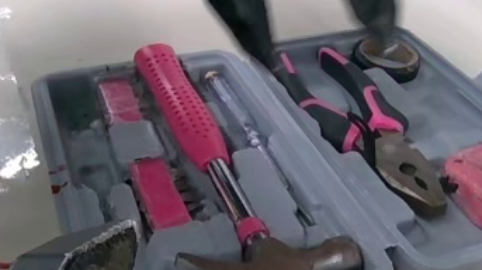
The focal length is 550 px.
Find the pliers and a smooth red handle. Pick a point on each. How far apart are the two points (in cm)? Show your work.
Pliers: at (406, 172), depth ≈ 26.8 cm
Smooth red handle: at (194, 127), depth ≈ 27.8 cm
Difference across the image ≈ 10.7 cm
Depth difference = 27.8 - 26.8 = 1.0 cm
Straight-line distance = sqrt(difference across the image^2 + depth difference^2) = sqrt(10.7^2 + 1.0^2) = 10.7 cm
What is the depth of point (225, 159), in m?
0.263
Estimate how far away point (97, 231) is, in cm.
8.7
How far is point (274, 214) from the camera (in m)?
0.244
